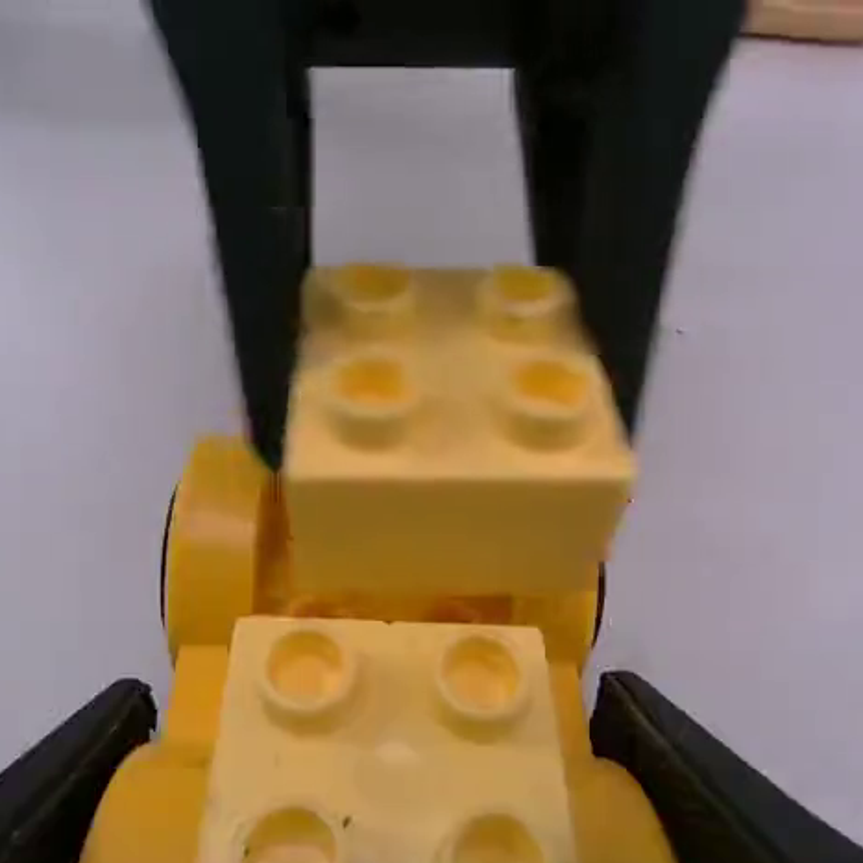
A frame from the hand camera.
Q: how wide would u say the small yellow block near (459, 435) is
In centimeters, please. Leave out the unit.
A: 3.4
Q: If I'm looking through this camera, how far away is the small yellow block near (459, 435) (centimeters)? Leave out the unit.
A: 7.4
